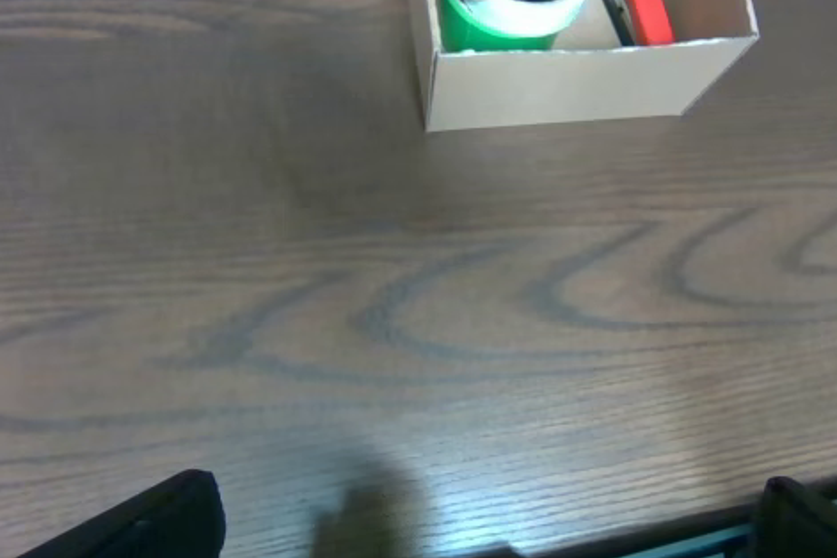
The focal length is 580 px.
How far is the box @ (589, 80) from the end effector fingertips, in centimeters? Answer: Approx. 31.1 cm.
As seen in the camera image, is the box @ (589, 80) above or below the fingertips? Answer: Above.
